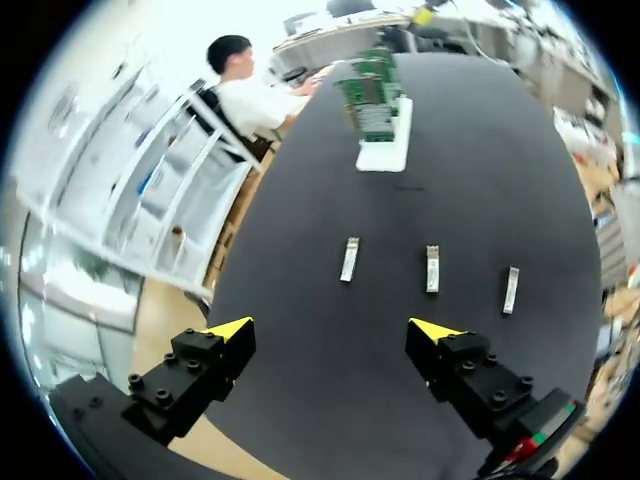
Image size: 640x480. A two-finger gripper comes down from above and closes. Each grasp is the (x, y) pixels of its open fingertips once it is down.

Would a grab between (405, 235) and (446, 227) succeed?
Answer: No

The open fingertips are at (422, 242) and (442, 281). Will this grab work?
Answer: No

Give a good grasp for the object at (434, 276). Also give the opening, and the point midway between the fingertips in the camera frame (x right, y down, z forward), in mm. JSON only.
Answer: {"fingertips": [[410, 270], [454, 264]], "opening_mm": 57, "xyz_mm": [124, 28, 232]}

